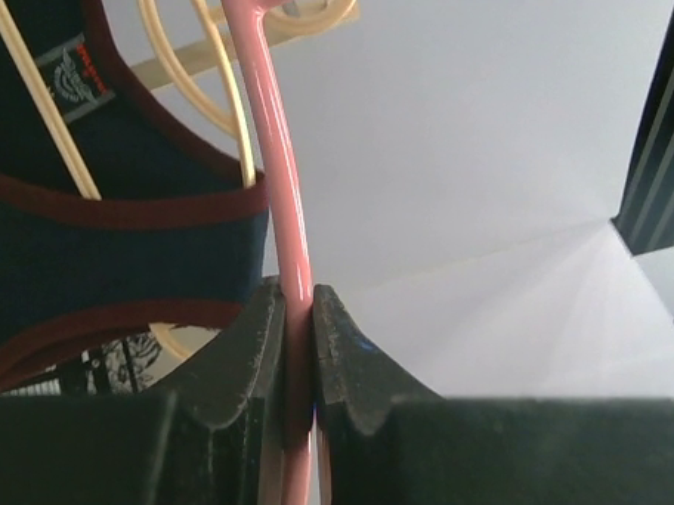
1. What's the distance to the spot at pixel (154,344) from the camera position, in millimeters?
about 646 mm
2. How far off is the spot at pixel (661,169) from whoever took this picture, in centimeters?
about 314.6 cm
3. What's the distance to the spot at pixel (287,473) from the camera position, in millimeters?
about 115 mm
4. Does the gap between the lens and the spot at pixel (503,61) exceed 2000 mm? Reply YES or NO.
NO
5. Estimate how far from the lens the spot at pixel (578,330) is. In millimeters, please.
about 931 mm
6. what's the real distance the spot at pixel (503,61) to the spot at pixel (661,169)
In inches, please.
about 114.1 in
